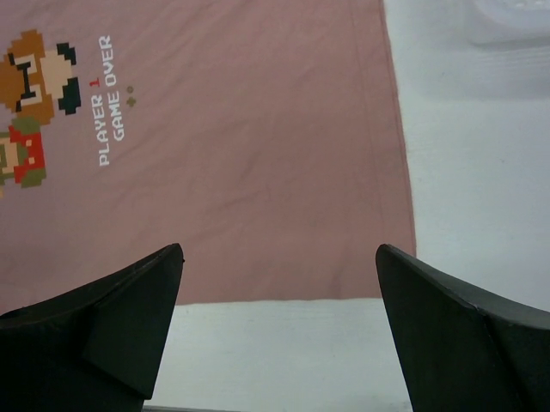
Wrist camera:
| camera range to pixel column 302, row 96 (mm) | 334 |
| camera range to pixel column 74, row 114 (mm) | 375 |
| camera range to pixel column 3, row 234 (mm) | 390 |
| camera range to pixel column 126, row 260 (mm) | 366 |
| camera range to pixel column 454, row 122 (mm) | 311 |
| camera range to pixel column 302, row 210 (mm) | 335 |
